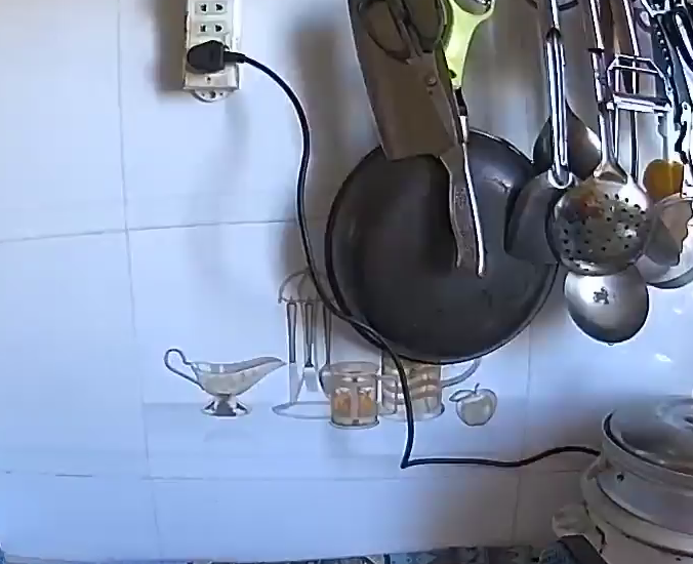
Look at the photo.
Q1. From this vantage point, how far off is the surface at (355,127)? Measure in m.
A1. 0.656 m.

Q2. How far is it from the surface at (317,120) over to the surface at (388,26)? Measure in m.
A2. 0.131 m.

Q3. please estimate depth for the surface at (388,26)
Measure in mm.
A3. 575 mm.

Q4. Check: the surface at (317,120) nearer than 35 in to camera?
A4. Yes.

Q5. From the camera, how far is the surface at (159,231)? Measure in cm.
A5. 66.6 cm.

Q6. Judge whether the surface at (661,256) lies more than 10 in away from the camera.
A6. Yes.

